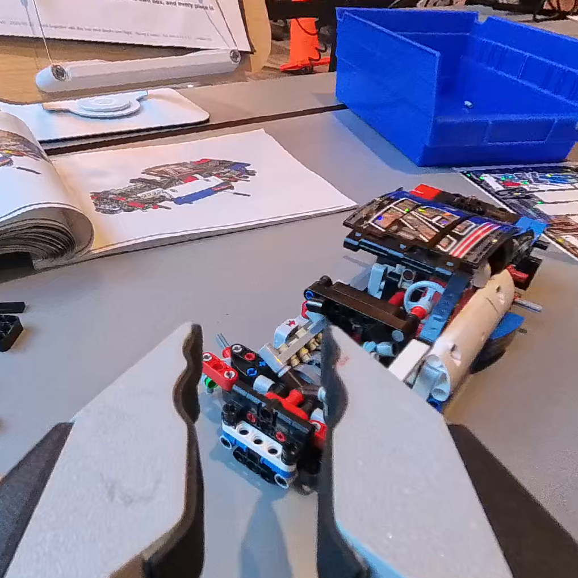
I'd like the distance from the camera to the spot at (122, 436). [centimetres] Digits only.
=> 8.4
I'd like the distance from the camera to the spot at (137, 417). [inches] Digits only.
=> 3.5
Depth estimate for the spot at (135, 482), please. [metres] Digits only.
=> 0.073
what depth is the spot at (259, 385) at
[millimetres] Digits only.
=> 198
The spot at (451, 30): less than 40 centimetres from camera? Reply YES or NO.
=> NO
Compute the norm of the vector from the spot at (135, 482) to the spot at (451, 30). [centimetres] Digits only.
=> 80.8
